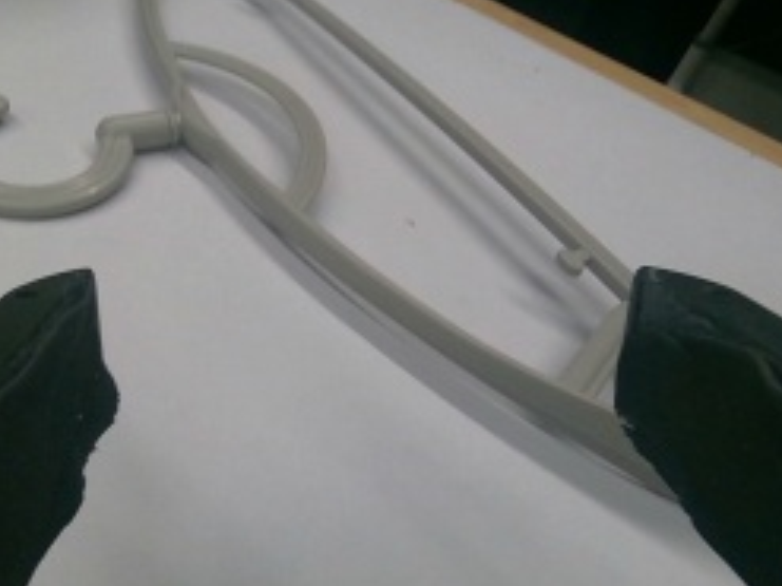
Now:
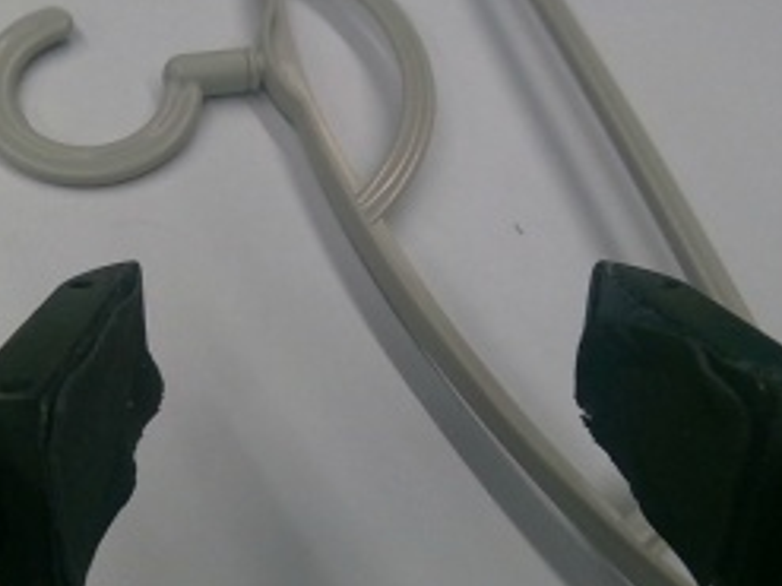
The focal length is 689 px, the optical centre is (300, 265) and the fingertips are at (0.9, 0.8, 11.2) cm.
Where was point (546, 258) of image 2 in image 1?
[440, 241]
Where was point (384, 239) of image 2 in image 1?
[312, 223]
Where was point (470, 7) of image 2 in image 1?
[331, 85]
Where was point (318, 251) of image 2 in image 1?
[257, 243]
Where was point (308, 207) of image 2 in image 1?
[241, 215]
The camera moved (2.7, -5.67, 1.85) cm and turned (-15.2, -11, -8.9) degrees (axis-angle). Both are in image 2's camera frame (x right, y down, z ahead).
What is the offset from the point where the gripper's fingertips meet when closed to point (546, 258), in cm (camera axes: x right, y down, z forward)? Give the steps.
In image 1: (440, 241)
Lens distortion: small
Corrected for the turn = (440, 241) rotated by (15.2, 11, 8.9) degrees = (612, 80)
Shift in y = 80 − 258 = -178 px
Pixels from centre = 80 − 265 = -185 px
Depth = (focal length × move down − pixels from centre × move ahead) / shift = (689 × (-5.67) − (-185) × 1.85) / (-178) = (-3906.63 − (-342.25)) / (-178) = -3564.38 / (-178) = 20.0 cm
Right of the camera = (x − centre x) × depth / focal length = (546 − 300) × 20.0 / 689 = 7.1 cm
Down from the camera = (y − centre y) × depth / focal length = (258 − 265) × 20.0 / 689 = -0.2 cm
From the fingertips = (right, down, depth) − fingertips = (7.1, -0.2, 20.0) − (0.9, 0.8, 11.2) = (6.2, -1.0, 8.8) cm
Would the fingertips close on that exact spot? no
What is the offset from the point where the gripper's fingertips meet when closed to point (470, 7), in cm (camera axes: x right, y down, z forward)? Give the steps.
In image 1: (331, 85)
Lens distortion: small
Corrected for the turn = (331, 85) rotated by (15.2, 11, 8.9) degrees = (526, -121)
Shift in y = -121 − 7 = -128 px
Pixels from centre = -121 − 265 = -386 px
Depth = (focal length × move down − pixels from centre × move ahead) / shift = (689 × (-5.67) − (-386) × 1.85) / (-128) = (-3906.63 − (-714.1)) / (-128) = -3192.53 / (-128) = 24.9 cm
Right of the camera = (x − centre x) × depth / focal length = (470 − 300) × 24.9 / 689 = 6.1 cm
Down from the camera = (y − centre y) × depth / focal length = (7 − 265) × 24.9 / 689 = -9.3 cm
From the fingertips = (right, down, depth) − fingertips = (6.1, -9.3, 24.9) − (0.9, 0.8, 11.2) = (5.2, -10.1, 13.7) cm
Would the fingertips close on that exact spot? no
